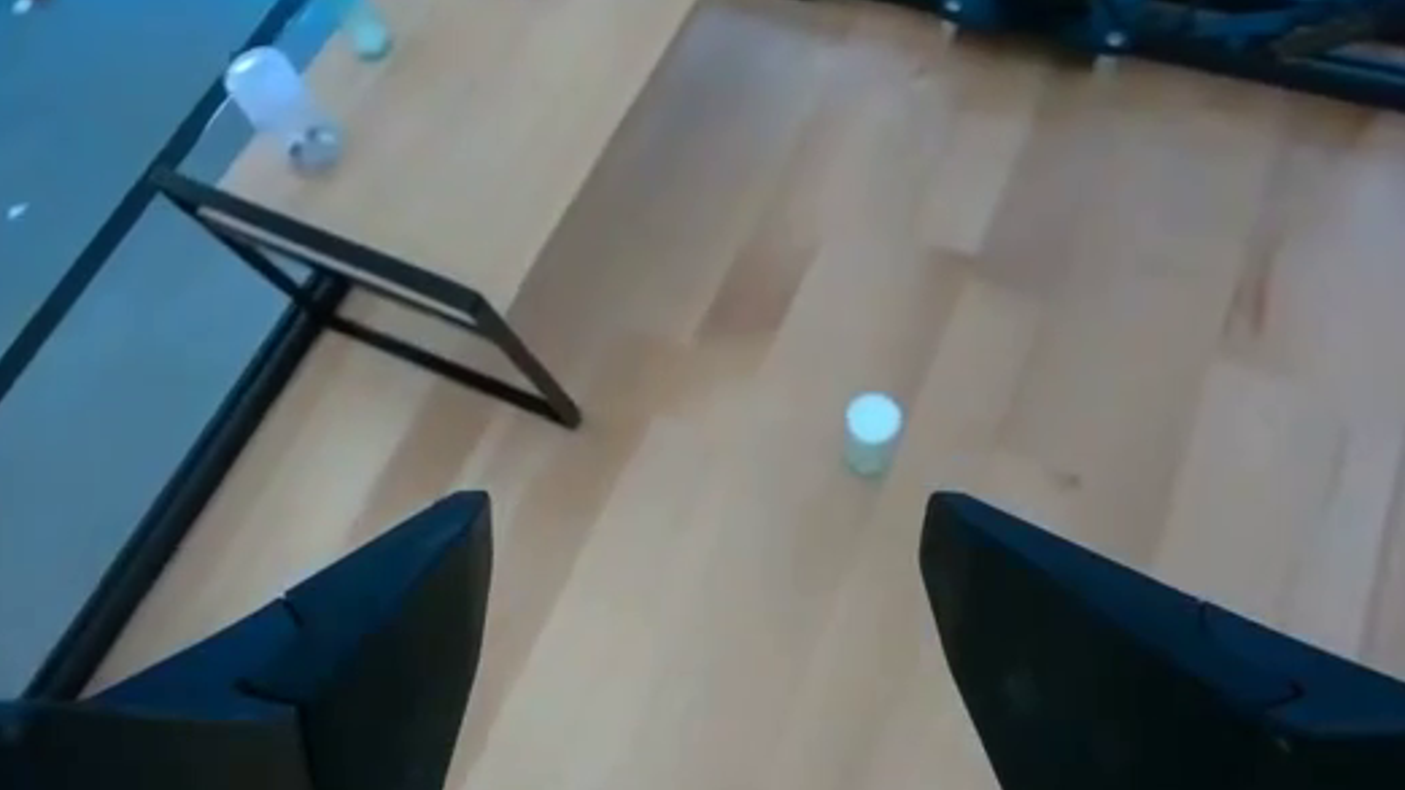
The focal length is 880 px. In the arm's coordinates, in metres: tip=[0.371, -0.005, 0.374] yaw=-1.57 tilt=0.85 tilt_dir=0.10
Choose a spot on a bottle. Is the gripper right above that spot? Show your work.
Bottle: at (260, 79)
Spot straight below the gripper: (738, 787)
Gap right in the image ~ -0.208 m
Gap up in the image ~ 0.298 m
Image right, in the arm's axes = (cos(yaw), sin(yaw)) = (cos(-1.57), sin(-1.57)) = (0.001, -1.000)
Image up, in the arm's axes = (-sin(yaw), cos(yaw)) = (1.000, 0.001)
Move = gap right * image right + gap up * image up = -0.208 * (0.001, -1.000) + 0.298 * (1.000, 0.001) = (0.298, 0.208) m
Goal = tip + move = (0.371, -0.005) + (0.298, 0.208) = (0.669, 0.203) m
Length of the move = sqrt(0.298**2 + 0.208**2) = 0.363 m
Lined up (within 0.02 m)? 0.363 >= 0.02, so no
